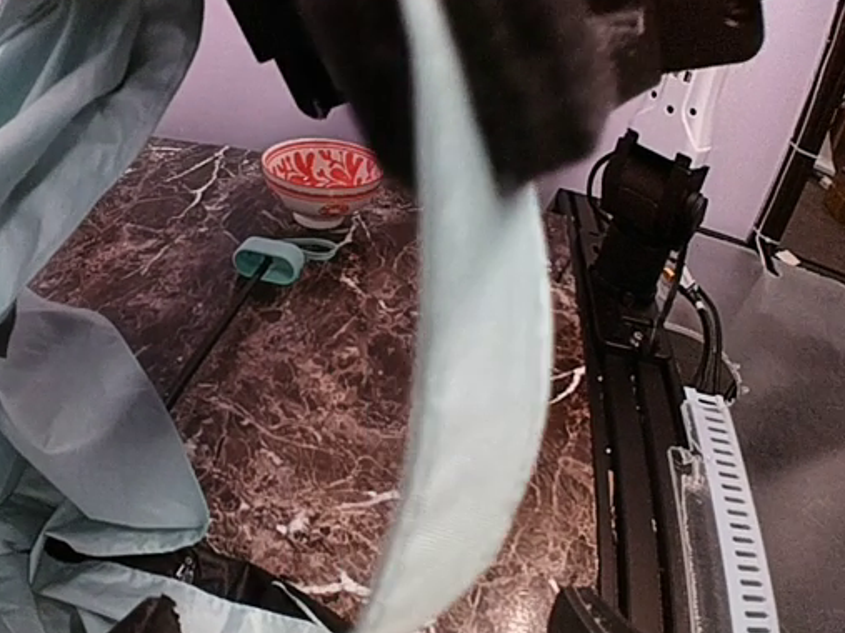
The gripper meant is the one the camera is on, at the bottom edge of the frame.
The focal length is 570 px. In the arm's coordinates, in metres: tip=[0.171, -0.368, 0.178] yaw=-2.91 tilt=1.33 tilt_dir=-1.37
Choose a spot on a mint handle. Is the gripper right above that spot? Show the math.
Mint handle: at (275, 259)
Going straight down, the gripper lands: below the picture
Offset right in the picture ≈ -0.052 m
Offset up in the picture ≈ 0.348 m
Picture right, in the arm's axes = (cos(yaw), sin(yaw)) = (cos(-2.91), sin(-2.91)) = (-0.973, -0.230)
Picture up, in the arm's axes = (-sin(yaw), cos(yaw)) = (0.230, -0.973)
Move = offset right × picture right + offset up × picture up = -0.052 × (-0.973, -0.230) + 0.348 × (0.230, -0.973) = (0.131, -0.327) m
Target = tip + move = (0.171, -0.368) + (0.131, -0.327) = (0.302, -0.695) m
Distance to move = √(0.131² + (-0.327)²) = 0.352 m
Lined up (within 0.02 m)? 0.352 ≥ 0.02, so no
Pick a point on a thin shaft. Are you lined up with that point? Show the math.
Thin shaft: at (207, 347)
Going straight down, the gripper lands: below the picture
Offset right in the picture ≈ -0.090 m
Offset up in the picture ≈ 0.259 m
Picture right, in the arm's axes = (cos(yaw), sin(yaw)) = (cos(-2.91), sin(-2.91)) = (-0.973, -0.230)
Picture up, in the arm's axes = (-sin(yaw), cos(yaw)) = (0.230, -0.973)
Move = offset right × picture right + offset up × picture up = -0.090 × (-0.973, -0.230) + 0.259 × (0.230, -0.973) = (0.147, -0.231) m
Target = tip + move = (0.171, -0.368) + (0.147, -0.231) = (0.318, -0.599) m
Distance to move = √(0.147² + (-0.231)²) = 0.274 m
Lined up (within 0.02 m)? 0.274 ≥ 0.02, so no
